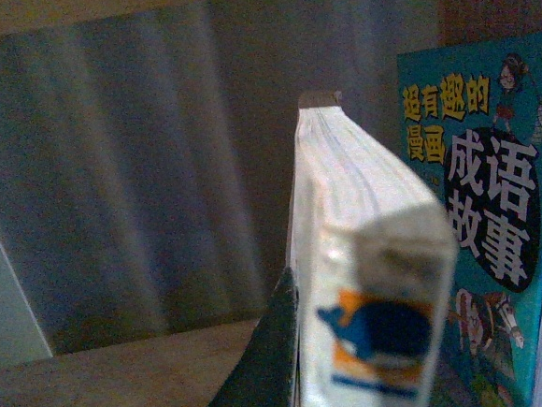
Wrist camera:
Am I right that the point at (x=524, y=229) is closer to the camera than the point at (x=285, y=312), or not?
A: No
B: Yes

A

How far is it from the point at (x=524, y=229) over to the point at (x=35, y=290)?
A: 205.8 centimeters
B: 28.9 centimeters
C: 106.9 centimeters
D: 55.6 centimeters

D

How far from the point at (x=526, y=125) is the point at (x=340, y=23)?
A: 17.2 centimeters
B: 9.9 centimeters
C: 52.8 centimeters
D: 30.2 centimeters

D

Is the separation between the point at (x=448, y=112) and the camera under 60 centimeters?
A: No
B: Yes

B

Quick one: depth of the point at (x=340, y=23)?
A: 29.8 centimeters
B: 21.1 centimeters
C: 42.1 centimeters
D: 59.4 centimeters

C

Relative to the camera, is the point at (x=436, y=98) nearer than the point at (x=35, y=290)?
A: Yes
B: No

A

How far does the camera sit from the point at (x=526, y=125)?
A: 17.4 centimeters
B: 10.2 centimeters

A

